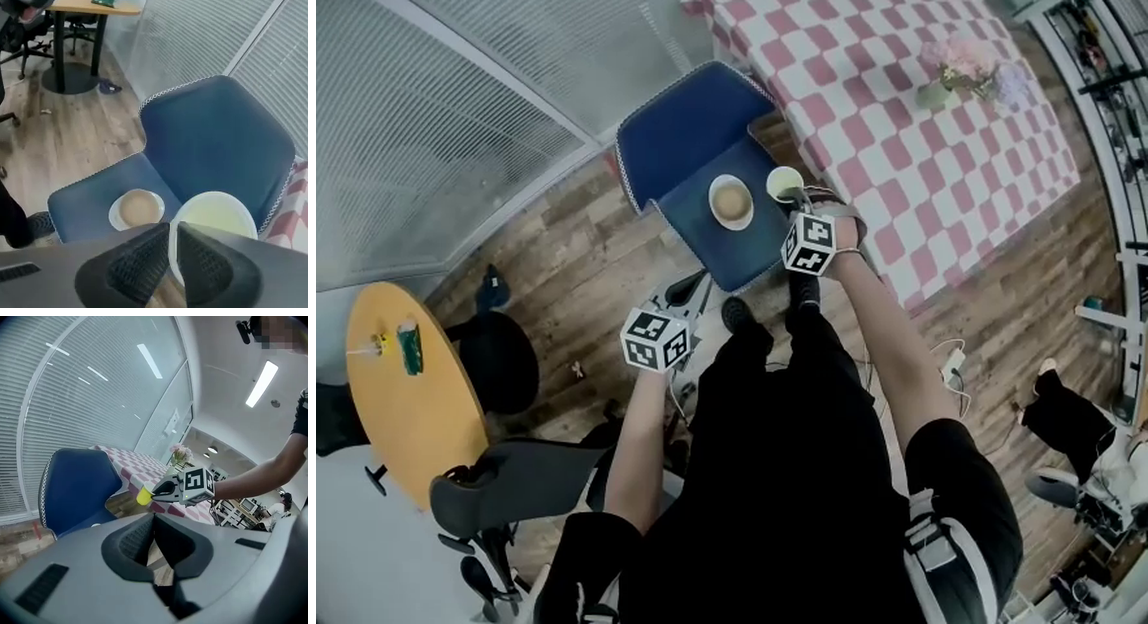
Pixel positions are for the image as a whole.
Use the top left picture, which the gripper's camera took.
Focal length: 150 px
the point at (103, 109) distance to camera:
129.8 centimeters.
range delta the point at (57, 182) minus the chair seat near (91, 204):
41.7 centimeters.
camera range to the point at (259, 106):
29.9 centimeters.
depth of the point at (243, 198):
34.8 centimeters.
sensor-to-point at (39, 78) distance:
121.8 centimeters.
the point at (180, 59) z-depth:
93.1 centimeters.
